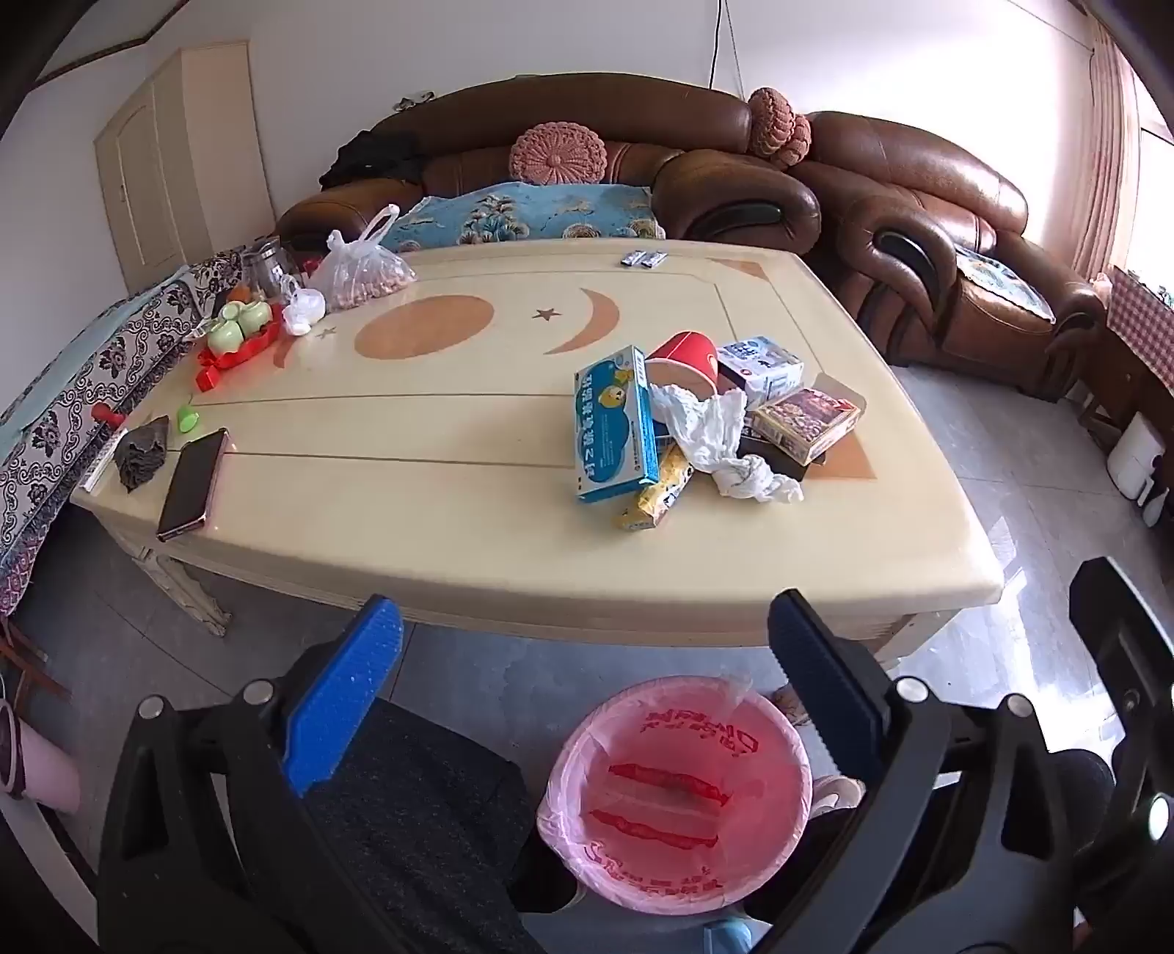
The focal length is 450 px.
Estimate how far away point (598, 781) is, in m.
0.515
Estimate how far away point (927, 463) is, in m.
0.364
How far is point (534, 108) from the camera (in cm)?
137.0
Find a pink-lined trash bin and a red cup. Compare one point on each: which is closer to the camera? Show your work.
Pink-lined trash bin: pixel (679, 796), depth ≈ 53.2 cm
Red cup: pixel (687, 359), depth ≈ 35.1 cm
Comparison: 35.1 < 53.2
Answer: red cup
